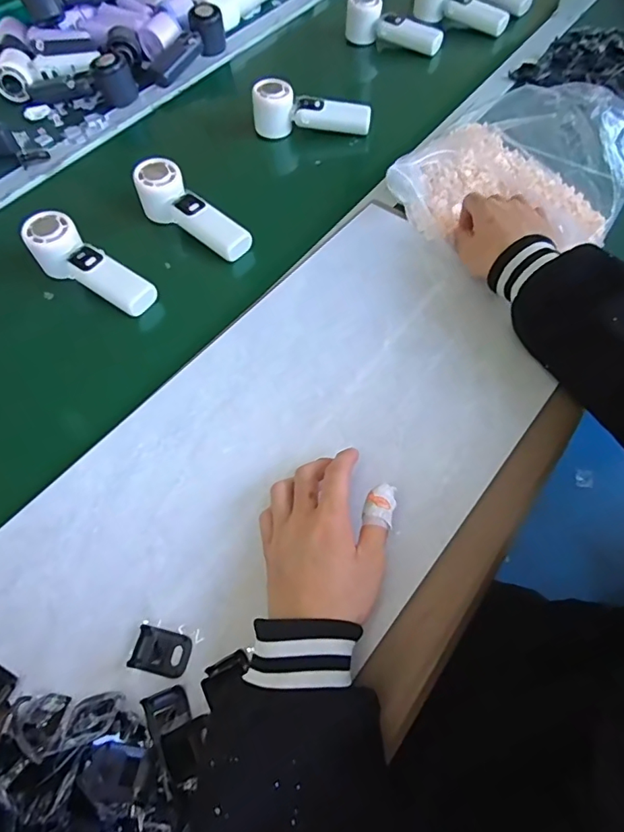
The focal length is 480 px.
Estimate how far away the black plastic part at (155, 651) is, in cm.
36.2
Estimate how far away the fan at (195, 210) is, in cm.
58.7
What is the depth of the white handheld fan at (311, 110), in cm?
69.0
